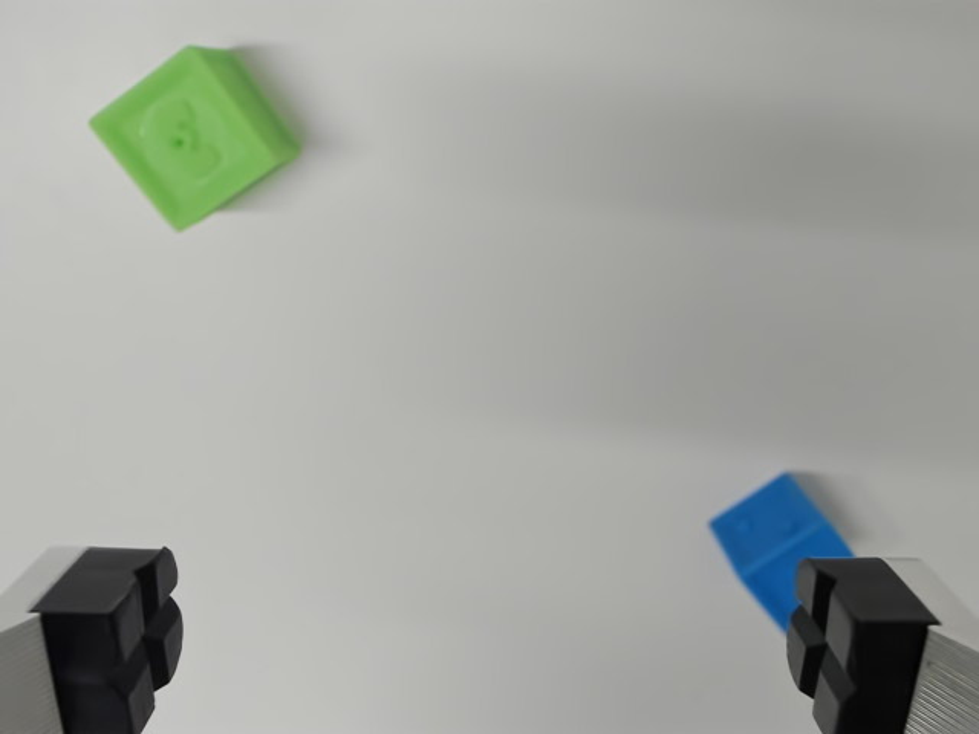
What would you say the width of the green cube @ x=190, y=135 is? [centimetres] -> 7.1 centimetres
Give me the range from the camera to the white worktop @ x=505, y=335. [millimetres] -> 404 millimetres
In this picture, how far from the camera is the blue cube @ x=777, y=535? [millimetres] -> 401 millimetres
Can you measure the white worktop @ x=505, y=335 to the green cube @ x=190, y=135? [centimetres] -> 17.3 centimetres
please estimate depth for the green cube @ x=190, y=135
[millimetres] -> 324 millimetres
